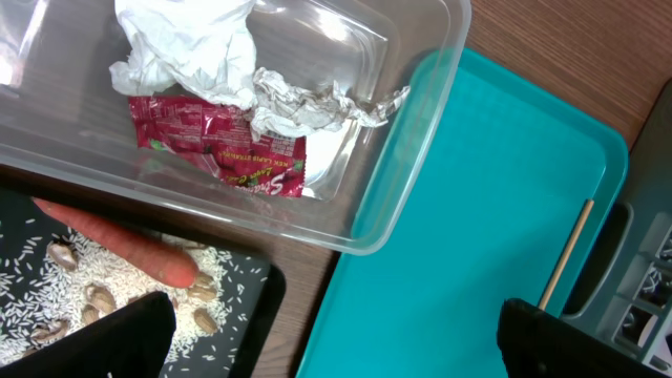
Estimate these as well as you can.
Measured sideways from the fingers, the position of the carrot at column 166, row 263 is 13.5 cm to the left.
Right now, the stick is 42.9 cm from the gripper tips.
Projected onto the approach axis, the distance from the fingertips to the carrot comes to 14.5 cm.
